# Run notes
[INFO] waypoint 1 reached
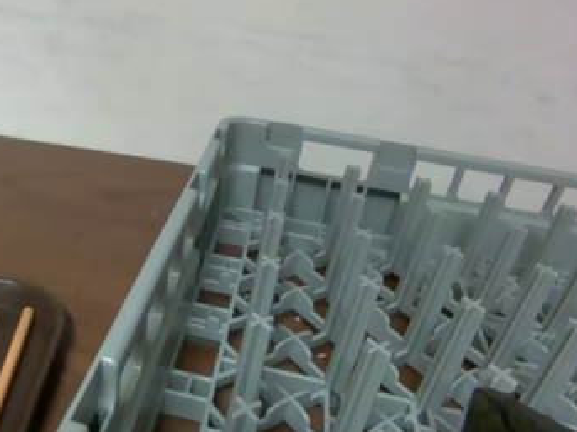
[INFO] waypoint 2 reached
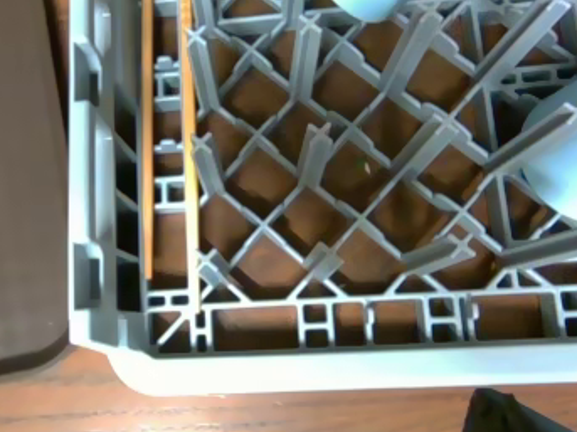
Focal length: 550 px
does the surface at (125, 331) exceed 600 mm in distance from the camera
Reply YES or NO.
NO.
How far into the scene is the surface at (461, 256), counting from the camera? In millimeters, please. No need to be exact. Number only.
322
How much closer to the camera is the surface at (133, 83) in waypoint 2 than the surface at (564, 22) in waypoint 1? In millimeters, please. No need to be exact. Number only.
243
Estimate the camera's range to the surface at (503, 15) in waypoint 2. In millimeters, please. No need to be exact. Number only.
349
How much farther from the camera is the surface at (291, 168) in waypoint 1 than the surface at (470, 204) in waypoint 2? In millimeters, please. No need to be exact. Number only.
174
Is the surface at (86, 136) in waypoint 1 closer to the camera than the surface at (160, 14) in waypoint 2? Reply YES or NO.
NO.
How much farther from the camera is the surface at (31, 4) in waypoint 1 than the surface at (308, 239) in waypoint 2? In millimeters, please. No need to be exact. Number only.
194
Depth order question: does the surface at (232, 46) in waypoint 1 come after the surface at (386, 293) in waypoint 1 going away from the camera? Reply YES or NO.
YES.
